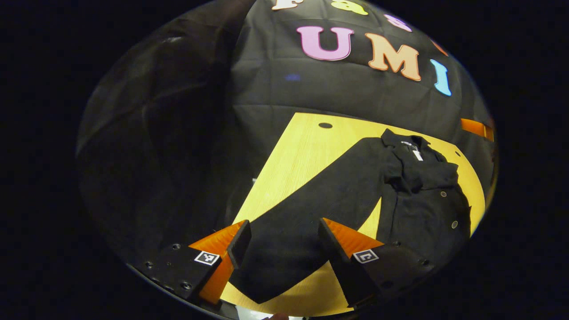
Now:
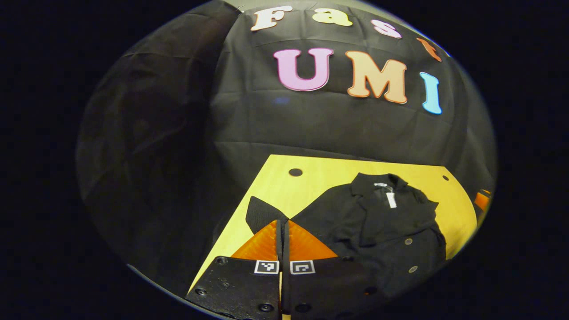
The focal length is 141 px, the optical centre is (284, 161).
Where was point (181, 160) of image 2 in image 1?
[201, 116]
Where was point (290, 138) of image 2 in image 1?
[312, 102]
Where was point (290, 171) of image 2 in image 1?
[320, 124]
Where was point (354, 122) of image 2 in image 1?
[374, 91]
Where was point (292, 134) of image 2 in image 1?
[315, 98]
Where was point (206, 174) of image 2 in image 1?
[224, 137]
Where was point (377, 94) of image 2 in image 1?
[394, 69]
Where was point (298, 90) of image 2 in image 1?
[321, 59]
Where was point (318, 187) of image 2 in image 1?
[351, 138]
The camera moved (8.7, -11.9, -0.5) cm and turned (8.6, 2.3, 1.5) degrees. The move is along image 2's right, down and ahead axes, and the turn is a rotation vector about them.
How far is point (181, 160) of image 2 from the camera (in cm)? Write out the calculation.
Match in image 1: (201, 116)
Lens distortion: too large to triangulate
Depth ≈ 49.0 cm
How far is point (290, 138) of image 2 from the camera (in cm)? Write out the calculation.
Match in image 1: (312, 102)
Lens distortion: too large to triangulate
Depth ≈ 75.5 cm
